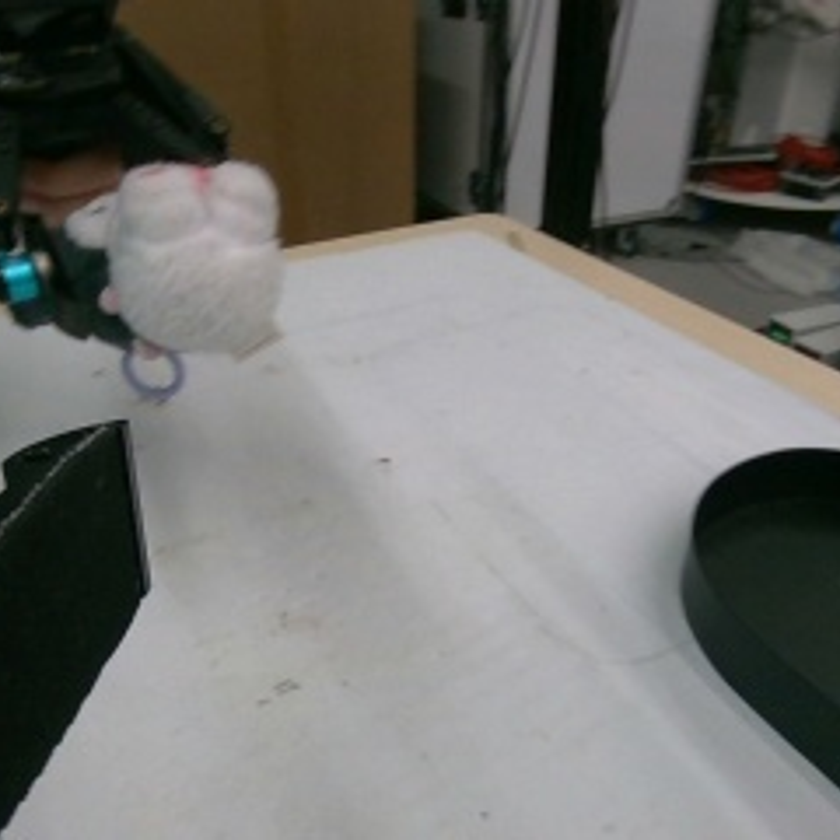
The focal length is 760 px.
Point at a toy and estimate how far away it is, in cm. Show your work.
Position in the image: (194, 260)
Edges: (173, 162), (173, 351)
Apparent size = 351 − 162 = 189 px
True size ≈ 5.2 cm
Depth = focal length × true size / apparent size = 760 × 5.2 / 189 = 20.9 cm
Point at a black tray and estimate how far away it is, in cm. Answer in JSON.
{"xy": [789, 614], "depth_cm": 30.2}
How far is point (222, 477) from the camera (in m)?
0.385
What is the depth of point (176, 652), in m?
0.289
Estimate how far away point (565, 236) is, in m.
1.509
